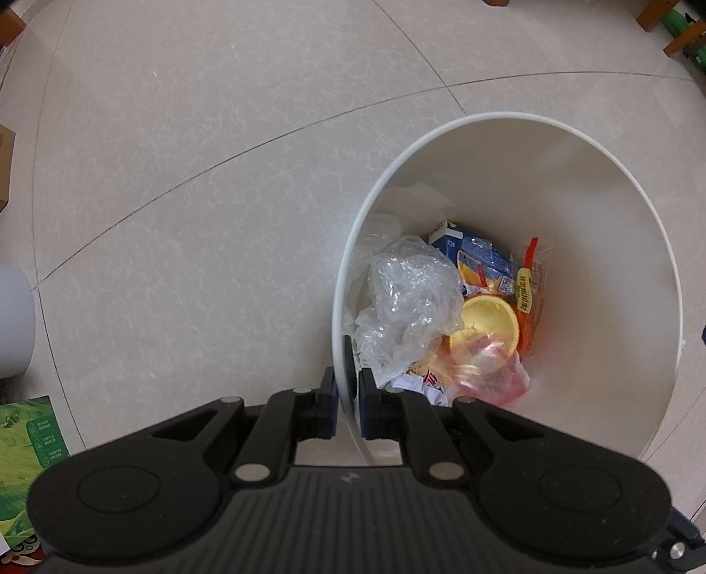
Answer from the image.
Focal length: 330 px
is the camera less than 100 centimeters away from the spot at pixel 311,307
Yes.
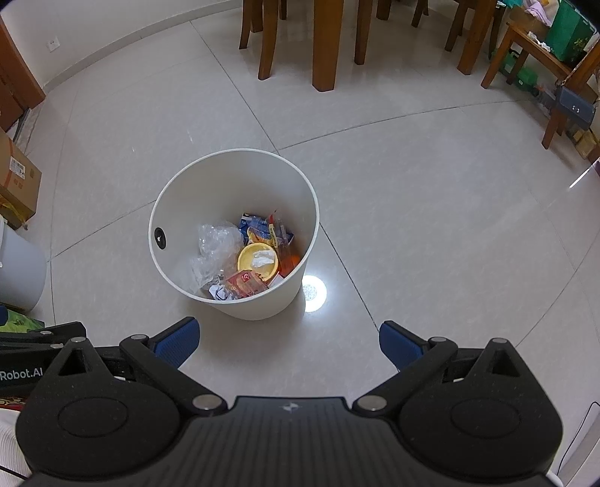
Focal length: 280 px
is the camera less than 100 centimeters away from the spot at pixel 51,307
Yes.
